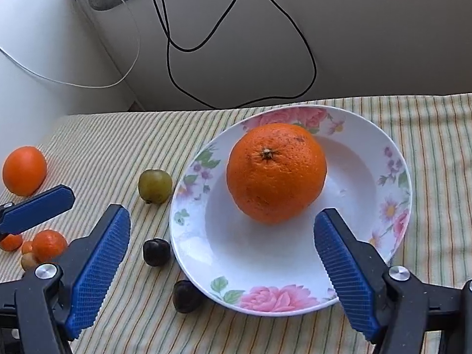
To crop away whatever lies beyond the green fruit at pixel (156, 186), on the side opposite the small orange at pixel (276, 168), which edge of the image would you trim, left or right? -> Left
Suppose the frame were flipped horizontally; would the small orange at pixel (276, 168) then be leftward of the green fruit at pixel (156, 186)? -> Yes
